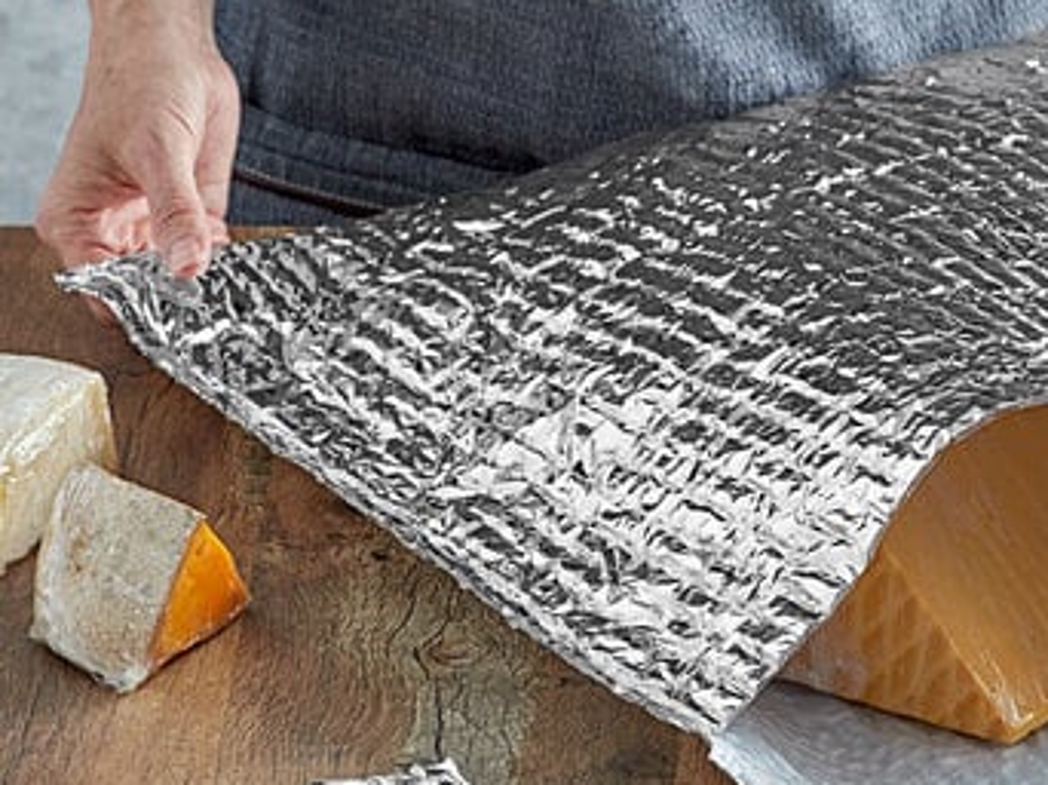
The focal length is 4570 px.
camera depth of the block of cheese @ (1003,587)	1.47 metres
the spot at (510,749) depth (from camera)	1.44 metres
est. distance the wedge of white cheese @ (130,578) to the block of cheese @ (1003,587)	0.28 metres
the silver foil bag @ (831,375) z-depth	1.44 metres
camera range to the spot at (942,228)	1.50 metres
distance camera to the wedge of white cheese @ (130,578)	1.47 metres
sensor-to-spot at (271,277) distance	1.56 metres
